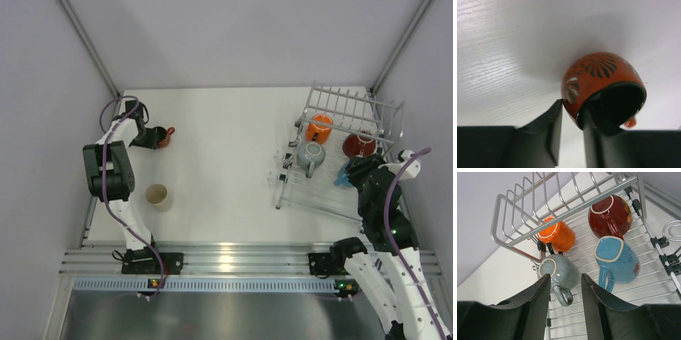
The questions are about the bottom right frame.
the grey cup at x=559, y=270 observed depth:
31.0 cm
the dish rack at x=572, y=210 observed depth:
24.3 cm
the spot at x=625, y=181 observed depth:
20.2 cm
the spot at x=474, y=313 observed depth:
3.2 cm
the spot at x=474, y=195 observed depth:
52.8 cm
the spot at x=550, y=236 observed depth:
36.1 cm
